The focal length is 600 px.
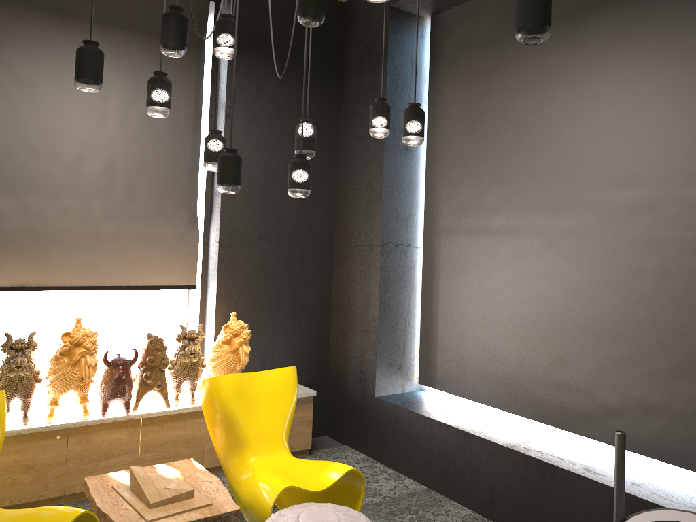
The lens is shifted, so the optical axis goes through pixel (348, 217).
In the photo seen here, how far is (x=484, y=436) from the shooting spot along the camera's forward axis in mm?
3931

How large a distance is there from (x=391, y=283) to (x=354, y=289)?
0.37m

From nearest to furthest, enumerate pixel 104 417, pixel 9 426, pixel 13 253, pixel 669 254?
pixel 669 254, pixel 9 426, pixel 104 417, pixel 13 253

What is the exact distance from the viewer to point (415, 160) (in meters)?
5.11

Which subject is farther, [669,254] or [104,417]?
[104,417]

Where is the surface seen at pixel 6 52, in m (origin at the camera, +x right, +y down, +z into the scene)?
(-2.36, -1.14, 4.15)

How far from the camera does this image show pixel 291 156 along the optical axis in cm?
520

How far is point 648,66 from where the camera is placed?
3.57 metres

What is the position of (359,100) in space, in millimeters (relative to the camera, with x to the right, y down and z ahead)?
(104, -1015, 5238)

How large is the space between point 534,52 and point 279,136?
2.15 metres

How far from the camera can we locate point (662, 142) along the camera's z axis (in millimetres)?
3475

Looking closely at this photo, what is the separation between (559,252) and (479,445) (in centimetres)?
137

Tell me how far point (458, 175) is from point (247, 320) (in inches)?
82.1

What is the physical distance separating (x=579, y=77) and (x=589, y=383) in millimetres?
1967

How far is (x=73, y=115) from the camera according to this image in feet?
14.5

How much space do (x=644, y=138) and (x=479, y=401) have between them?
2202 mm

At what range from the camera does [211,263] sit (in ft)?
16.1

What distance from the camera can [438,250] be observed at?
494 cm

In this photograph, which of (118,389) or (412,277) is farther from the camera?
(412,277)

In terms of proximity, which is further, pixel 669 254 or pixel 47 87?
pixel 47 87

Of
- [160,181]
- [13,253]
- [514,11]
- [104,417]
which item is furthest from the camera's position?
[160,181]

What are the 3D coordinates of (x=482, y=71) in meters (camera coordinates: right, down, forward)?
(1.04, -1.13, 4.65)

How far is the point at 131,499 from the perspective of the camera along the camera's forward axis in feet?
10.5
